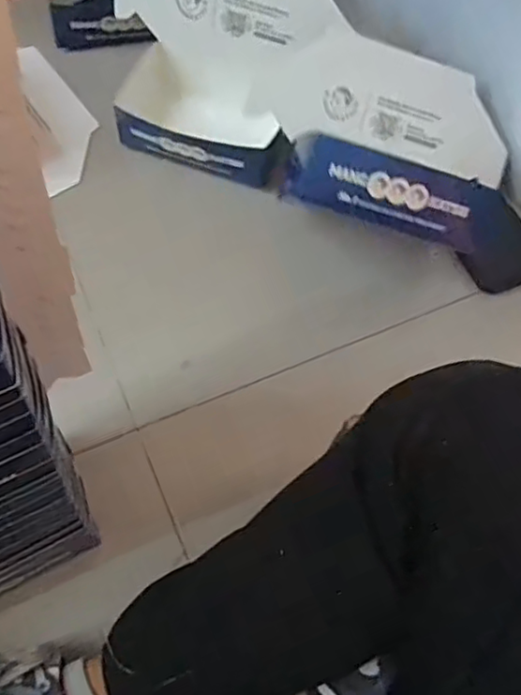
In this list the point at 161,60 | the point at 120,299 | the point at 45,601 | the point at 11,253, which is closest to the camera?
the point at 11,253

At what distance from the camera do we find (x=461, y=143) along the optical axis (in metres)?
0.695

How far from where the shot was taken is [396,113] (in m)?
0.686

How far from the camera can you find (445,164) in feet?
2.261

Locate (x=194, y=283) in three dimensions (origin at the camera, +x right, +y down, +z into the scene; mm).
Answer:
(-69, -66, 661)

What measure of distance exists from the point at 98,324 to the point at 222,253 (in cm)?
14.7

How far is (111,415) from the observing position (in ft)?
1.962

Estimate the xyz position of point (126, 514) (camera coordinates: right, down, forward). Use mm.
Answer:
(-119, 149, 563)

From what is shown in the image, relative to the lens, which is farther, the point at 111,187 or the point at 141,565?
the point at 111,187

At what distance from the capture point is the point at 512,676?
1.284 ft

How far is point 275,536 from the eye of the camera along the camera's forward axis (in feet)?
1.530

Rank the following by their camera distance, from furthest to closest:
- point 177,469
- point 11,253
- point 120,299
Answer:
1. point 120,299
2. point 177,469
3. point 11,253

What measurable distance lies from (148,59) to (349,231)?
327 millimetres

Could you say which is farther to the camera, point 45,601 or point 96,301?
point 96,301

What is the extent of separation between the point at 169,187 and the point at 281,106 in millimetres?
149

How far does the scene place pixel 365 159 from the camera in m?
0.567

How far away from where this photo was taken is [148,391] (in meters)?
0.612

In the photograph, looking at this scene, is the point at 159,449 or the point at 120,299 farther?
the point at 120,299

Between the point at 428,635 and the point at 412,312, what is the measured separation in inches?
13.65

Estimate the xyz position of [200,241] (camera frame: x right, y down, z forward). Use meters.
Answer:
(-0.064, -0.113, 0.679)

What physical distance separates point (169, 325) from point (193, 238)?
105mm

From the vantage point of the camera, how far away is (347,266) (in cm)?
65.6

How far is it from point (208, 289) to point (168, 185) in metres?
0.141
